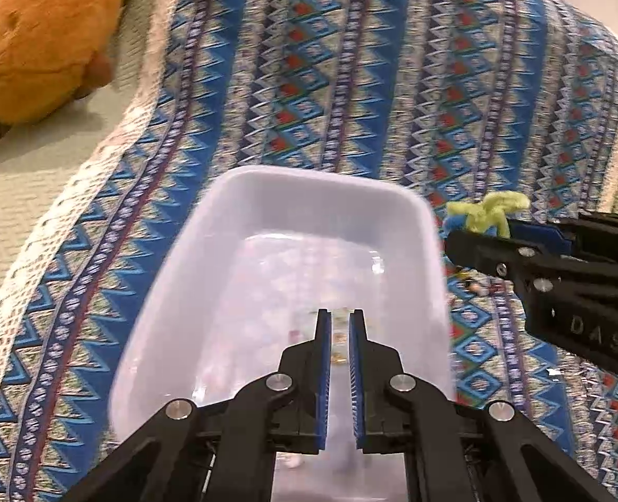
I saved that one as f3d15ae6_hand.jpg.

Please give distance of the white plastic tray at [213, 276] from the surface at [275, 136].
201 mm
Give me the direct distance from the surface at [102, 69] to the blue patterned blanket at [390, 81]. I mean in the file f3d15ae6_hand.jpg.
358 mm
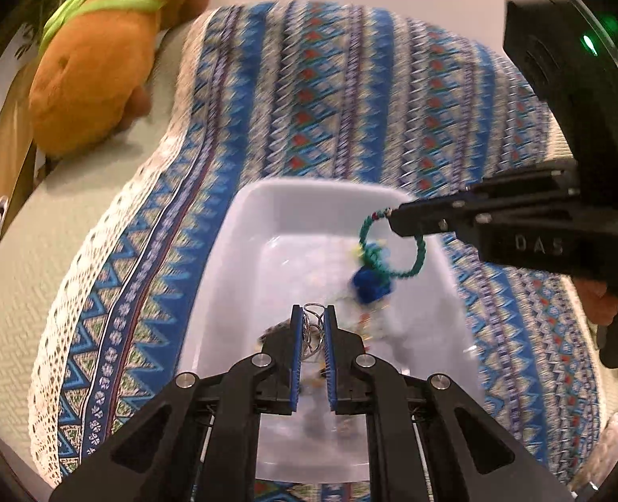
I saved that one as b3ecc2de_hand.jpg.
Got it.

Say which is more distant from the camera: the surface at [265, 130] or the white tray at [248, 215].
the surface at [265, 130]
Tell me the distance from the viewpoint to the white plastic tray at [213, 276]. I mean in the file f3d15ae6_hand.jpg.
282 mm
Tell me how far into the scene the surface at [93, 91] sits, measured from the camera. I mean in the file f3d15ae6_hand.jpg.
357 mm
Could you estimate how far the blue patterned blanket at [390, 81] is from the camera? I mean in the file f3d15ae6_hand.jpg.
354 mm
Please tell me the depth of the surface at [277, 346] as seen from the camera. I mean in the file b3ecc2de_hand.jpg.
88 mm
